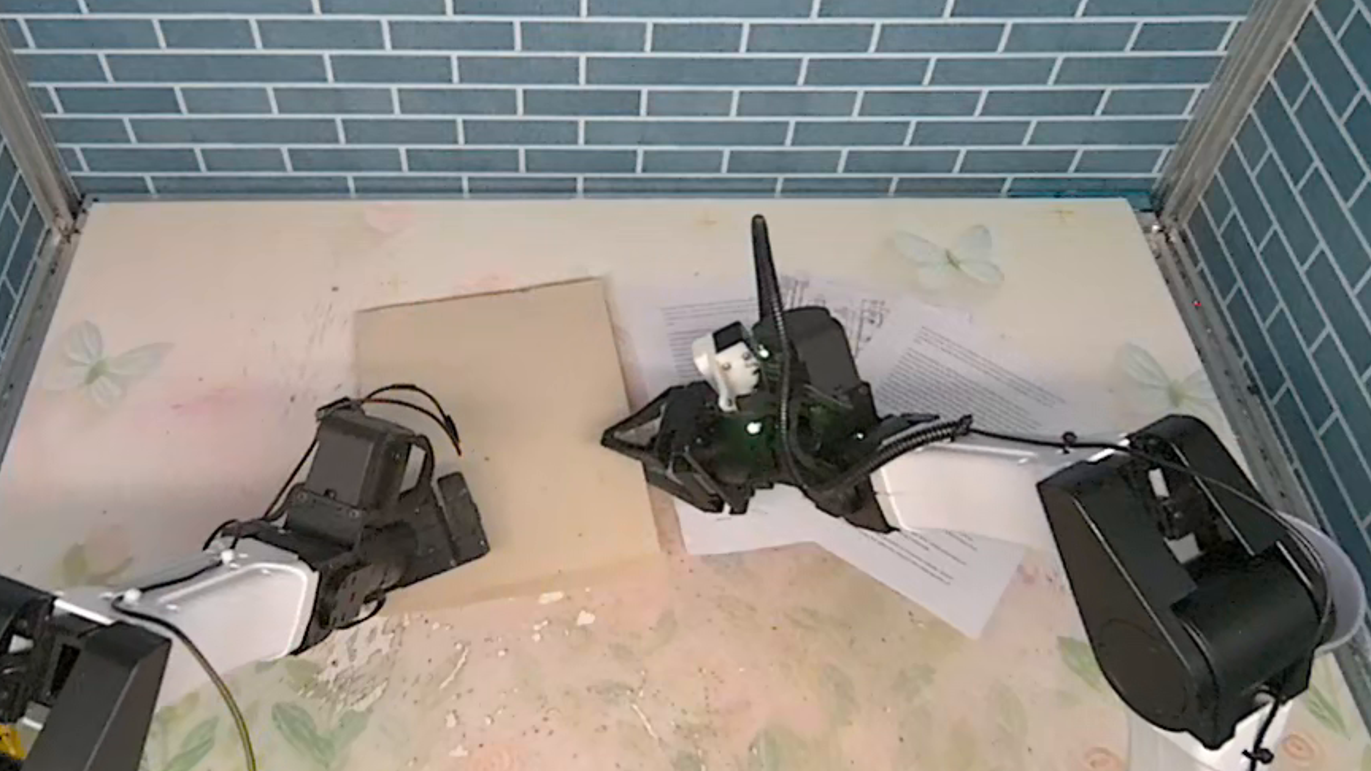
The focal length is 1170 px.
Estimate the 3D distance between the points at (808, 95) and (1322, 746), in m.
0.70
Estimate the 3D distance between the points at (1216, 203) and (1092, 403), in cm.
30.3
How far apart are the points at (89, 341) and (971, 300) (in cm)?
86.7
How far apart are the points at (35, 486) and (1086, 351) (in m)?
0.98
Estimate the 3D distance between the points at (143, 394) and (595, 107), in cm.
51.9
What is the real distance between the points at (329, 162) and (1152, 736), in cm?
94.6
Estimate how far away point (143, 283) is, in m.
1.18
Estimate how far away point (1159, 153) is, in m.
1.25
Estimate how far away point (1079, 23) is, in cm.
111.5
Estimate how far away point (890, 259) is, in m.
1.21
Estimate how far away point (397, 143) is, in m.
1.24
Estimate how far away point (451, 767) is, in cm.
86.5
